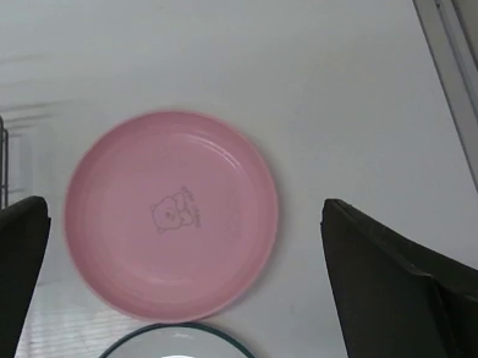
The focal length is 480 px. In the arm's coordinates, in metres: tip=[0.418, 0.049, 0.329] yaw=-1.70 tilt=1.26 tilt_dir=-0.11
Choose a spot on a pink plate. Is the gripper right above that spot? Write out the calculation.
Pink plate: pixel (172, 199)
Spot straight below the gripper: (221, 295)
Gap right in the picture ≈ -0.046 m
Gap up in the picture ≈ 0.091 m
Picture right, in the arm's axes = (cos(yaw), sin(yaw)) = (cos(-1.70), sin(-1.70)) = (-0.129, -0.992)
Picture up, in the arm's axes = (-sin(yaw), cos(yaw)) = (0.992, -0.129)
Move = gap right × picture right + gap up × picture up = -0.046 × (-0.129, -0.992) + 0.091 × (0.992, -0.129) = (0.096, 0.034) m
Target = tip + move = (0.418, 0.049) + (0.096, 0.034) = (0.514, 0.083) m
Length of the move = √(0.096² + 0.034²) = 0.102 m
Lined up (within 0.02 m)? 0.102 ≥ 0.02, so no
